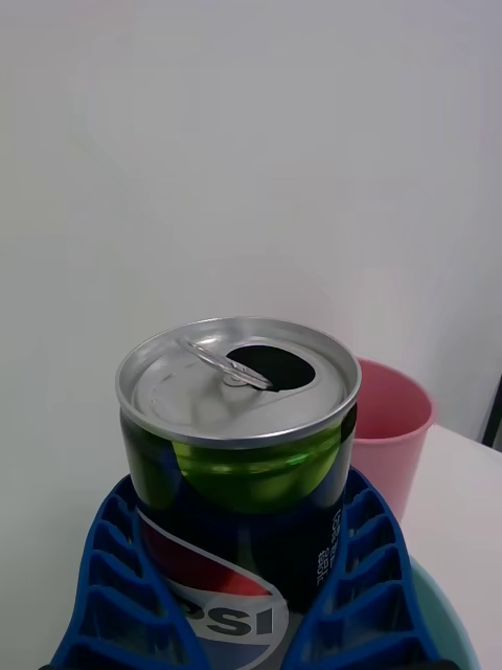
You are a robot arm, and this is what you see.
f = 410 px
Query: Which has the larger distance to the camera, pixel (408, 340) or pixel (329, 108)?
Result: Pixel (408, 340).
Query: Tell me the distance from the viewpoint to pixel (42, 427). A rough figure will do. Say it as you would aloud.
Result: Twenty-nine centimetres.
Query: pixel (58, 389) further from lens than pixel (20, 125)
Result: Yep.
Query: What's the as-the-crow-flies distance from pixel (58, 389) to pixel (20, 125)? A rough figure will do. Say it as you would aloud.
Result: Seventeen centimetres.
